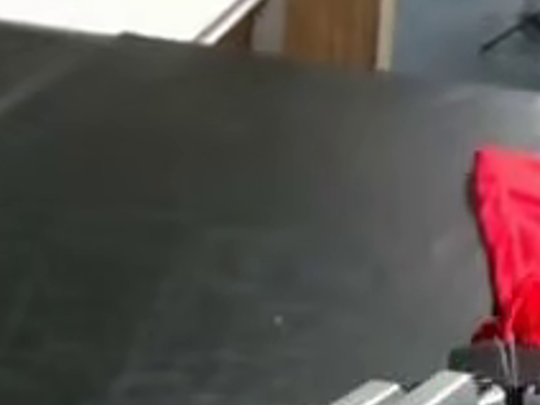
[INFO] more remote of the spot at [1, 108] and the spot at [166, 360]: spot at [1, 108]
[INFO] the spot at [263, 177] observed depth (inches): 16.6
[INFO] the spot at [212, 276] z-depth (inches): 13.5
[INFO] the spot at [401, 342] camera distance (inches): 12.1
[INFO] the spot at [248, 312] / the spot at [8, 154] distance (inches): 6.8
